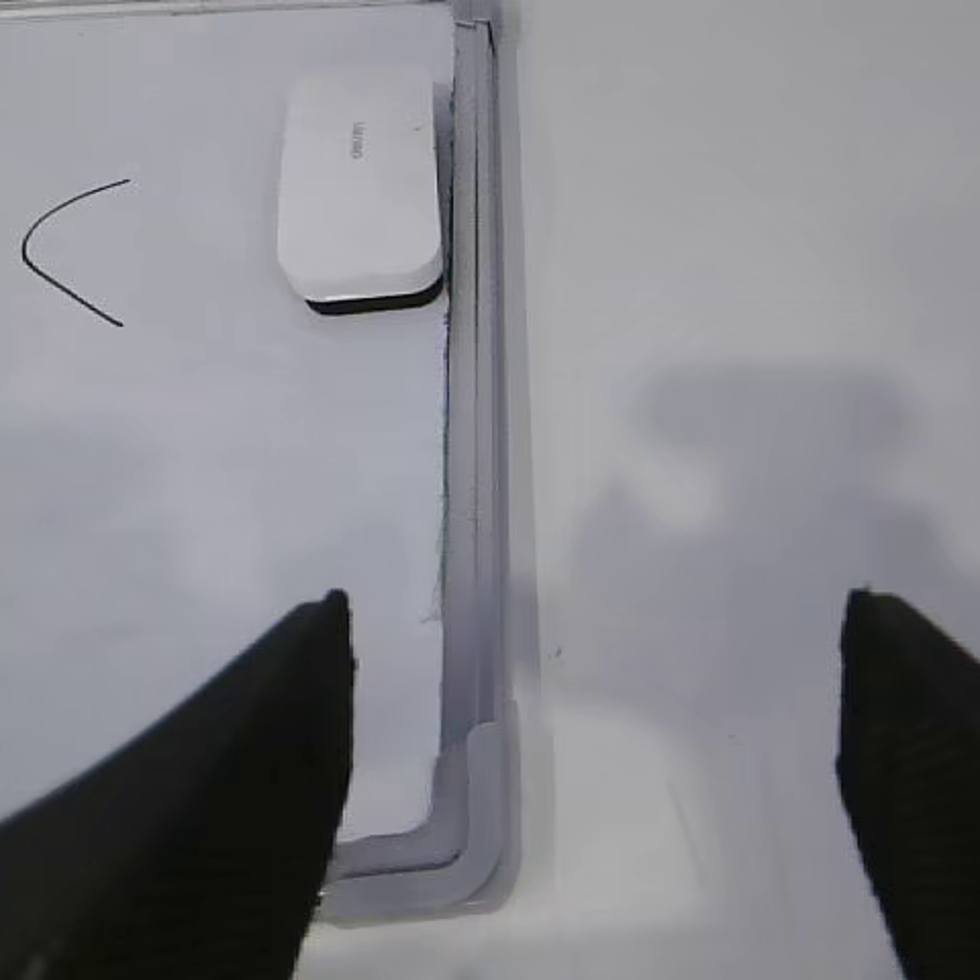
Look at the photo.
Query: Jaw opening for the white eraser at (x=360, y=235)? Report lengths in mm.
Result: About 62 millimeters across.
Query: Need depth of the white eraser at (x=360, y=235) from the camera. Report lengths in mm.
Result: 387 millimeters from the camera.
